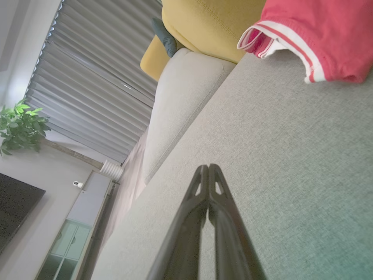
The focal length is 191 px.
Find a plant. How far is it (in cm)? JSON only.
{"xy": [20, 126], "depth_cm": 272.1}
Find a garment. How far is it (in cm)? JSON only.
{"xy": [331, 35], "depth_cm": 15.2}
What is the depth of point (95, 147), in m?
4.093
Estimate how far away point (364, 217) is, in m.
0.114
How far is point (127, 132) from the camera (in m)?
4.069
